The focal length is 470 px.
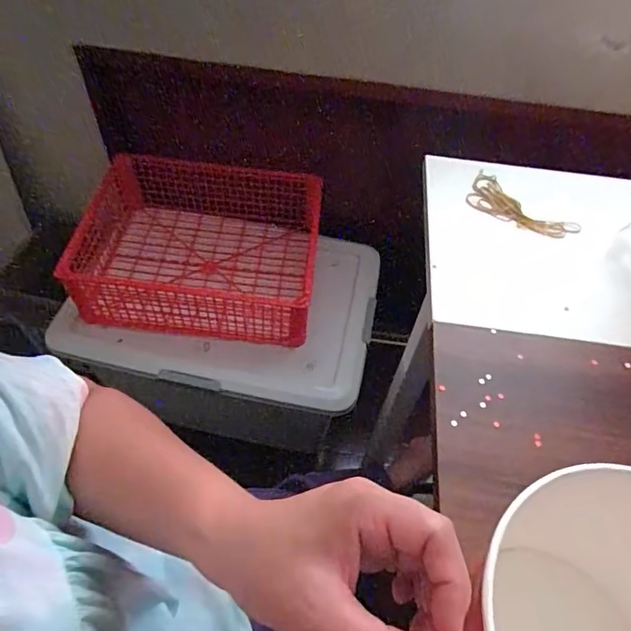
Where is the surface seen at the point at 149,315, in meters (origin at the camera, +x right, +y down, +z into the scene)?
(-0.323, -0.001, 0.923)

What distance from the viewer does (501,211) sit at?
23.03 inches

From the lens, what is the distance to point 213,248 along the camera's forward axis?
1.08 meters

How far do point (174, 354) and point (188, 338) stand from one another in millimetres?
44

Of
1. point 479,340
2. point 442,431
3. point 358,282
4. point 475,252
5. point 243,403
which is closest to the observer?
point 442,431

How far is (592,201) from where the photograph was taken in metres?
0.65

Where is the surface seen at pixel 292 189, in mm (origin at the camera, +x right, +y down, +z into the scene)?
(-51, -274, 1031)

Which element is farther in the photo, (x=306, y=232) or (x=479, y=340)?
(x=306, y=232)

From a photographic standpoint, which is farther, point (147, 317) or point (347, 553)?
point (147, 317)

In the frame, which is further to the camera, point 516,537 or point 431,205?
point 431,205

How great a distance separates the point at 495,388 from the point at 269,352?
56.0cm

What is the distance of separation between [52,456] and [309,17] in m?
0.71

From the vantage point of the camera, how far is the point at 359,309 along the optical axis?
39.34 inches

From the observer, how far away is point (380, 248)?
1102 millimetres

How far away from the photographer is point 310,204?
3.460ft

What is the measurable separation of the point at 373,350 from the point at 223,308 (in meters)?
0.30

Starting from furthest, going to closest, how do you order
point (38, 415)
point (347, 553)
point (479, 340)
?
point (479, 340) > point (38, 415) > point (347, 553)

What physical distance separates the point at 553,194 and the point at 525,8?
16.49 inches

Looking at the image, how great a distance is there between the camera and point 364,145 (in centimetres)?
91.9

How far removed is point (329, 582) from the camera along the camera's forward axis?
0.20 meters

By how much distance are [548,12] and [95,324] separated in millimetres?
1022

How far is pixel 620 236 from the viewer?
1.795ft

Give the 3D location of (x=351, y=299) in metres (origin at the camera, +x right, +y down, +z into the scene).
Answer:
(0.076, -0.035, 1.007)
